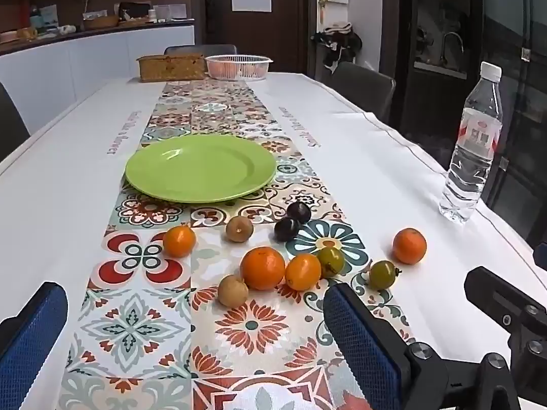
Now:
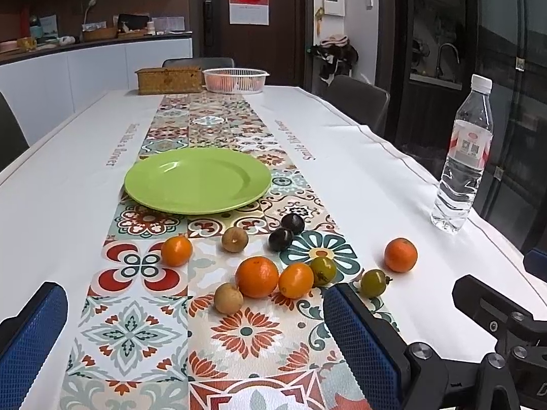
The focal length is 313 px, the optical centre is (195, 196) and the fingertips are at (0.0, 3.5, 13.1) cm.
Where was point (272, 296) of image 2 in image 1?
[278, 288]
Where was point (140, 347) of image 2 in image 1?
[142, 342]
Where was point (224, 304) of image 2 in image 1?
[229, 297]
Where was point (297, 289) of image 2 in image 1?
[304, 281]
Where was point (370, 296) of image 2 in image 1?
[378, 288]
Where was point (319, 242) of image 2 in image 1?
[326, 232]
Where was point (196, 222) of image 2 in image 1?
[200, 210]
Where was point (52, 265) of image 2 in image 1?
[52, 258]
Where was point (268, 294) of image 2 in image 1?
[274, 286]
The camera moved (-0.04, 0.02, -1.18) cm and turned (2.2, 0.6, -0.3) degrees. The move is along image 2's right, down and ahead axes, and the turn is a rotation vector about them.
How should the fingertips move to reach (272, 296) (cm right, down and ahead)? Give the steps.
Match in image 1: (278, 288)
Lens distortion: small
Corrected for the turn = (278, 288) rotated by (-2.2, -0.6, 0.3) degrees = (275, 301)
Disparity in y = 301 - 296 = 5 px, too small to triangulate
Depth by eye: about 27.9 cm
Right of the camera: about 7.3 cm
Down from the camera: about 9.5 cm
From the fingertips = (right, down, depth) - fingertips = (7.3, 9.5, 27.9) - (0.0, 3.5, 13.1) = (7.3, 6.0, 14.8) cm
Is that point where the fingertips would close? no
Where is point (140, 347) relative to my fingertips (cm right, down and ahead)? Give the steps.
Match in image 1: (142, 342)
Lens distortion: too large to triangulate
Depth by eye: about 23.4 cm
Right of the camera: about -4.5 cm
Down from the camera: about 12.5 cm
From the fingertips = (right, down, depth) - fingertips = (-4.5, 12.5, 23.4) - (0.0, 3.5, 13.1) = (-4.5, 9.0, 10.3) cm
Is that point where the fingertips would close? no
